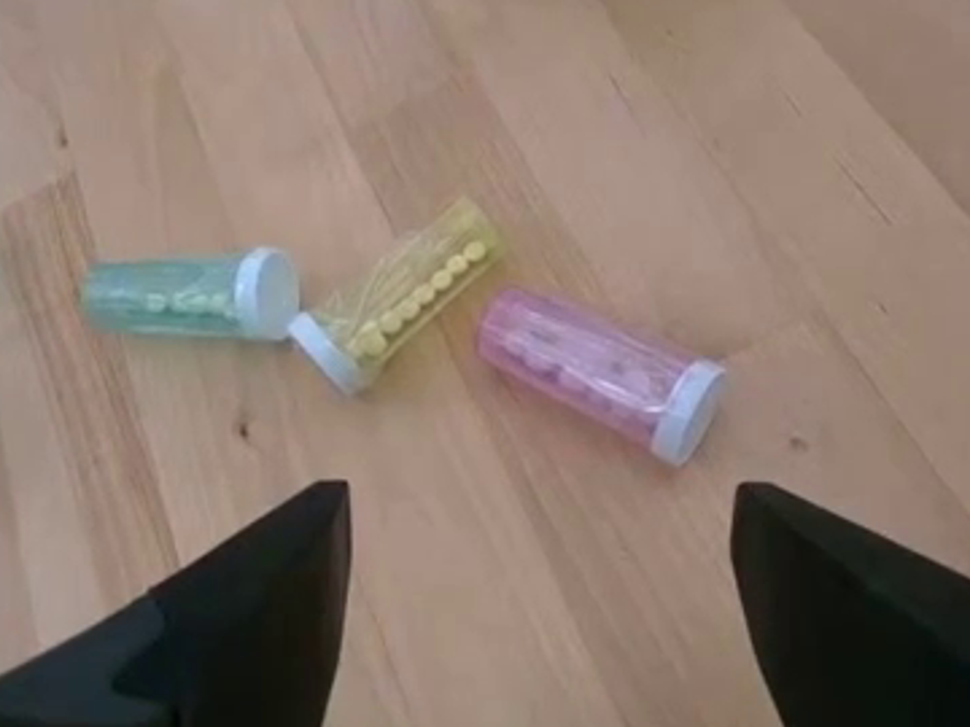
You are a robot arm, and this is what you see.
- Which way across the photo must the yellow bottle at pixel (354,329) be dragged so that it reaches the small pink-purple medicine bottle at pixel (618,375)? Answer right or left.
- Right
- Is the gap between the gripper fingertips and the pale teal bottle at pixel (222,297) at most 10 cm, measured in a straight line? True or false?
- False
